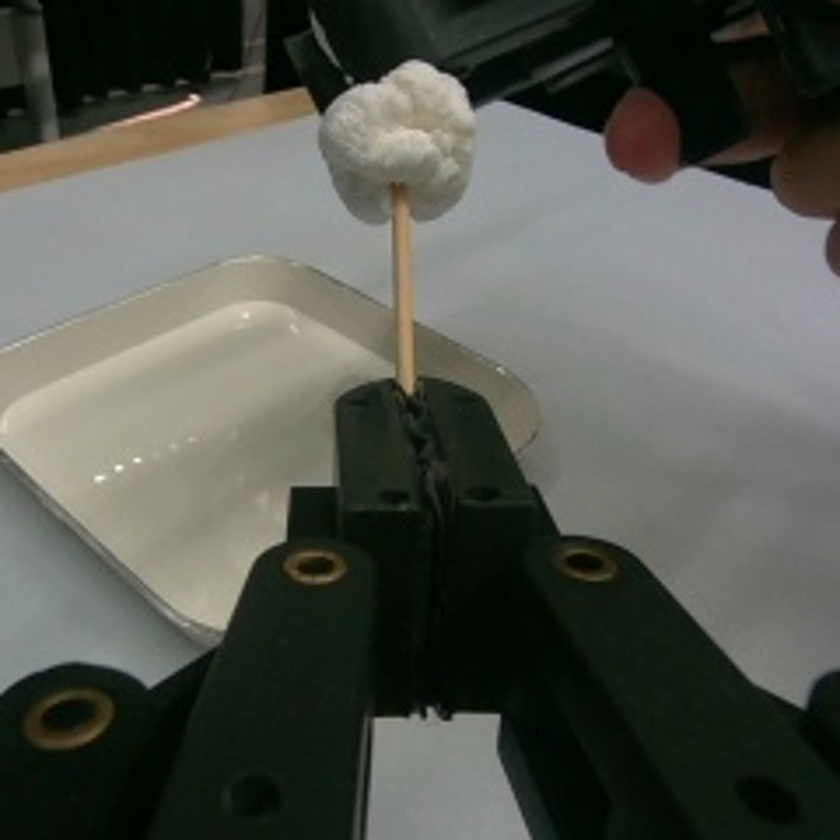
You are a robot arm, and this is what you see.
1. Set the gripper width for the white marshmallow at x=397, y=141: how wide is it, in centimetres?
2 cm
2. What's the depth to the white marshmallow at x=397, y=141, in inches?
4 in
